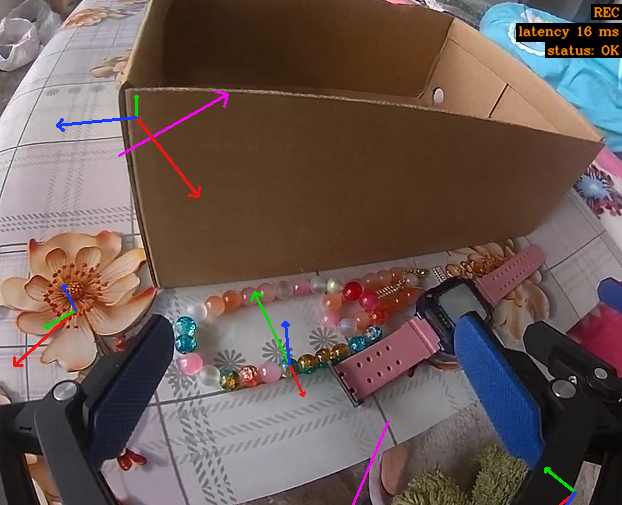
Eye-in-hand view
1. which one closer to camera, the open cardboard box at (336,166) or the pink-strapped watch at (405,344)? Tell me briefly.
The open cardboard box, by the look of it.
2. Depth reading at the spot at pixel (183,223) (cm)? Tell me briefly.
13.7 cm or so.
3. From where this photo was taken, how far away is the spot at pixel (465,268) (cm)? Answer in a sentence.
It's roughly 23.2 cm from the lens.
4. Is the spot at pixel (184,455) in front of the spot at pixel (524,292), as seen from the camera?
yes
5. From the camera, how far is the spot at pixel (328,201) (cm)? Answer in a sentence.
Its depth is about 14.9 cm.
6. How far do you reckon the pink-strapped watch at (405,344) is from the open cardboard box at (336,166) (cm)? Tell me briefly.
roughly 10.0 cm
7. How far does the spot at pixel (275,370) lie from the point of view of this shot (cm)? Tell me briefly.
About 15.6 cm from the camera.
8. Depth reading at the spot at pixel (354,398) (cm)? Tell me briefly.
Roughly 14.3 cm from the viewpoint.
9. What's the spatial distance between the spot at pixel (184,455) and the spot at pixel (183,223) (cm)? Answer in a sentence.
I get 10.0 cm.
